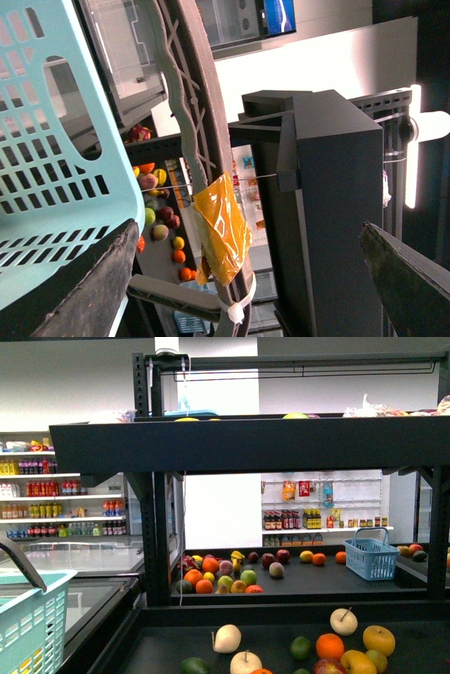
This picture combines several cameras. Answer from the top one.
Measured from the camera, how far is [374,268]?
0.09 metres

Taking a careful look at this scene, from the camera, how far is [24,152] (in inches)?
11.70

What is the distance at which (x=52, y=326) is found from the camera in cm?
5.8

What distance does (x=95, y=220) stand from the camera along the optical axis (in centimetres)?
30.4

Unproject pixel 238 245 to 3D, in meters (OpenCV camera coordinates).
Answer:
(0.006, 0.033, 0.126)

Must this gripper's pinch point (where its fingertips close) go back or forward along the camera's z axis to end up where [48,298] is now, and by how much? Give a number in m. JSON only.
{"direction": "back", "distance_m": 0.039}

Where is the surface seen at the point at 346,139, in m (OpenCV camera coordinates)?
(0.151, -0.040, 0.344)

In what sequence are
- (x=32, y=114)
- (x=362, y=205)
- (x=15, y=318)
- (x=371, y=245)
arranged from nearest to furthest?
1. (x=15, y=318)
2. (x=371, y=245)
3. (x=32, y=114)
4. (x=362, y=205)

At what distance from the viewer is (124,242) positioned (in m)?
0.09

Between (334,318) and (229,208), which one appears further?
(334,318)

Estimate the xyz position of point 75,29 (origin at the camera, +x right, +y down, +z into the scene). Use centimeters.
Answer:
(-13.8, -13.2, 25.8)

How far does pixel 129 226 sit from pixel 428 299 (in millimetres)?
88

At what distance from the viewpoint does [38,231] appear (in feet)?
1.01

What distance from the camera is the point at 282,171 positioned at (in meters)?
0.37

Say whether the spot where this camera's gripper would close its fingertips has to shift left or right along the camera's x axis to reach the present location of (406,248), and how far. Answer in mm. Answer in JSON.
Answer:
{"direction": "right", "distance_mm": 46}

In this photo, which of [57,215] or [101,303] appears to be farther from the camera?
[57,215]

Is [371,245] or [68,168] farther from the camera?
[68,168]

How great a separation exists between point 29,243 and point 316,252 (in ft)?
1.19

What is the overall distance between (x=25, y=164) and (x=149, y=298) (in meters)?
0.20

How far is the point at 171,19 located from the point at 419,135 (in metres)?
0.89

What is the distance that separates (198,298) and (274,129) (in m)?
0.46

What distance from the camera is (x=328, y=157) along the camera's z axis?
0.35 meters

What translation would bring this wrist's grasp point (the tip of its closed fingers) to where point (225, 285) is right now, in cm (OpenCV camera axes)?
(-0.8, 3.1, 2.7)

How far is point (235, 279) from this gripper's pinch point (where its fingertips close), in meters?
0.05

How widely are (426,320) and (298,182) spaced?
301 mm

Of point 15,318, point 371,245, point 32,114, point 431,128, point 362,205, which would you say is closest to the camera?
point 15,318

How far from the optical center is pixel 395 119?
0.78 m
